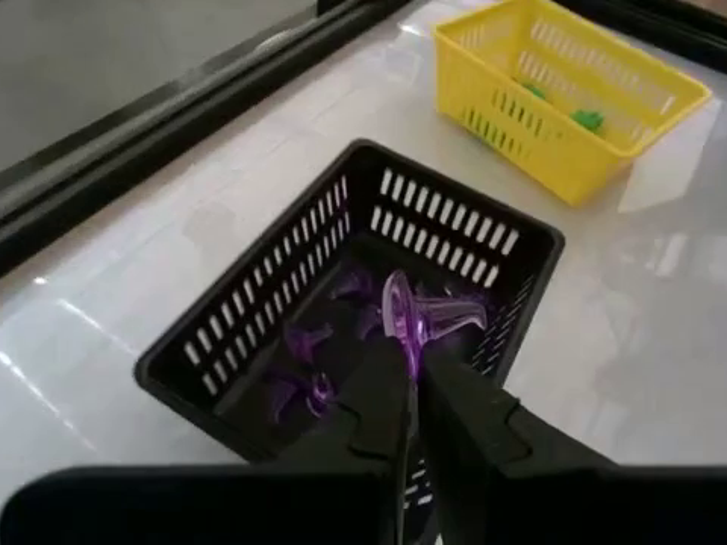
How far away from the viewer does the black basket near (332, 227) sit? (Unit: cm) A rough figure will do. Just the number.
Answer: 25
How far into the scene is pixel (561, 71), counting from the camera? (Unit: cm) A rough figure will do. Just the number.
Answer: 37
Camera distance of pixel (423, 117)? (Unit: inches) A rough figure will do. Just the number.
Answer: 14
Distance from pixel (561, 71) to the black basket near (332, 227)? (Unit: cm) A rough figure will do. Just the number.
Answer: 24
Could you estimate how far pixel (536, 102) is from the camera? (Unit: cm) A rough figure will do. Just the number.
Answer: 28
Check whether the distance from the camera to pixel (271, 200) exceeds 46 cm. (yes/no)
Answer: no
